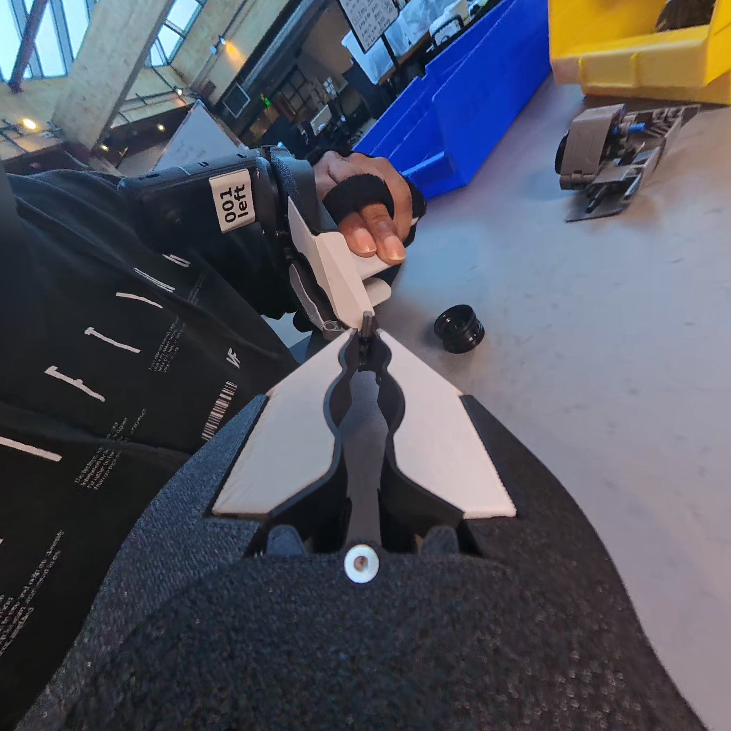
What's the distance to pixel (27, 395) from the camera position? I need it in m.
0.183 m
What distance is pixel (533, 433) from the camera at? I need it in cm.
15.8 cm
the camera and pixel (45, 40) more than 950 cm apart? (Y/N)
N
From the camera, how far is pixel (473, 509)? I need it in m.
0.064 m
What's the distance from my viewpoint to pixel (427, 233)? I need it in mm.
380 mm
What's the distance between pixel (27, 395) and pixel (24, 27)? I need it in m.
6.396 m
